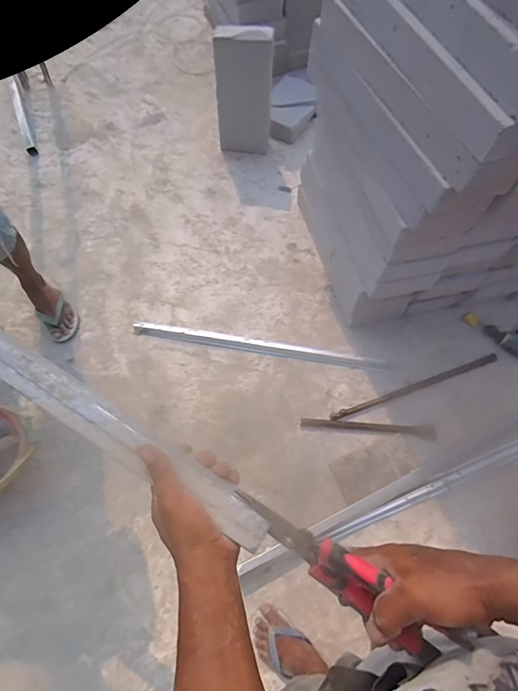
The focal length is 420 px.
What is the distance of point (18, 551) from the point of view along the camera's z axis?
1114mm

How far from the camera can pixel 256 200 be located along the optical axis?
66.30 inches

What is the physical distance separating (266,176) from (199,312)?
2.277ft

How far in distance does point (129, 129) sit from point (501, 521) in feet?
6.798

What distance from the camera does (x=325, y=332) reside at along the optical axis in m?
1.447

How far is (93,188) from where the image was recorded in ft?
5.554

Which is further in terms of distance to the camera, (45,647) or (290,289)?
(290,289)

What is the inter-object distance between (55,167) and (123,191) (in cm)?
34.0

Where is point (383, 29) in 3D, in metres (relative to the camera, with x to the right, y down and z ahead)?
(0.254, -0.646, 0.847)

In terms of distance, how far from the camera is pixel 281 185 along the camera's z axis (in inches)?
67.98

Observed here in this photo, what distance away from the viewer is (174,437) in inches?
49.55

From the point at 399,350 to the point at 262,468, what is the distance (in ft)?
2.111

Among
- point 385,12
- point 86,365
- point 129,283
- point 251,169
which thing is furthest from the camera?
point 251,169

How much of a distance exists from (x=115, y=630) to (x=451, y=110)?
53.24 inches

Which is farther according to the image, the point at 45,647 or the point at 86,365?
the point at 86,365

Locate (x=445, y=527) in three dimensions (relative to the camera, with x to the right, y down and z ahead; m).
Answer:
(0.536, 0.524, 1.194)

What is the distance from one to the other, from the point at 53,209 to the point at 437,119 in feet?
4.739

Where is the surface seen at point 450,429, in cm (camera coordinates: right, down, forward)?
(58.3, 25.5, 126.3)

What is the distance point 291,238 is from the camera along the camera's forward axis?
1586mm

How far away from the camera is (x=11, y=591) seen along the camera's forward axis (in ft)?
3.542

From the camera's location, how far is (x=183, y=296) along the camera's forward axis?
1.483 metres

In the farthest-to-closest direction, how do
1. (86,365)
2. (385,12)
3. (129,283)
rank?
(129,283)
(86,365)
(385,12)

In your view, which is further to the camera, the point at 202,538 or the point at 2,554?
the point at 2,554
